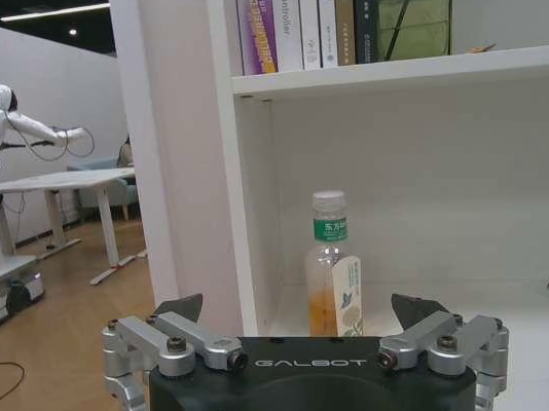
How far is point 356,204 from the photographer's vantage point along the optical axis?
2.259 feet

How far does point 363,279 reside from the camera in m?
0.715

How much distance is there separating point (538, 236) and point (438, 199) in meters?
0.171

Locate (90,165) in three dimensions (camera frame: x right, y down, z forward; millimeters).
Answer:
(-2047, -440, 4488)

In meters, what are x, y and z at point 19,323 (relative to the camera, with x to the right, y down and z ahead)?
(-1.523, 0.702, 2.383)

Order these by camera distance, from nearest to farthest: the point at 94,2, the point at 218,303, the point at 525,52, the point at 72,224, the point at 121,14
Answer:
1. the point at 525,52
2. the point at 121,14
3. the point at 218,303
4. the point at 72,224
5. the point at 94,2

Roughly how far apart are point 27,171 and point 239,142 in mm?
4387

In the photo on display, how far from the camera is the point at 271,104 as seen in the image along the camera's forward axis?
673 millimetres

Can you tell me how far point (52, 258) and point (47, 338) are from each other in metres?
1.645

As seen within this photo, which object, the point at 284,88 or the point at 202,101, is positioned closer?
the point at 284,88

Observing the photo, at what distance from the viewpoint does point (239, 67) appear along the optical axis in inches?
18.90

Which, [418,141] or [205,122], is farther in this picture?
[205,122]

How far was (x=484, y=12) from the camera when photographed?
0.598 m

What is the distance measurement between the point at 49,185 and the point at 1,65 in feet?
6.097

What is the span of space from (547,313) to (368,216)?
0.292 m

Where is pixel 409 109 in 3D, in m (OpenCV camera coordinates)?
(0.214, -0.153, 0.640)

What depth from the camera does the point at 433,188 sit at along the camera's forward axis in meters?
0.661

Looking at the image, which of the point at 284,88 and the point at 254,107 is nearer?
the point at 284,88

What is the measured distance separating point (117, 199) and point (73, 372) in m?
3.136

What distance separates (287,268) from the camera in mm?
736

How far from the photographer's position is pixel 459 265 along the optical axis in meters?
0.682

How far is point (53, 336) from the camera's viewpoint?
219.5cm

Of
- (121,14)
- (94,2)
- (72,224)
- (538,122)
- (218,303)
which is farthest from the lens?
(94,2)
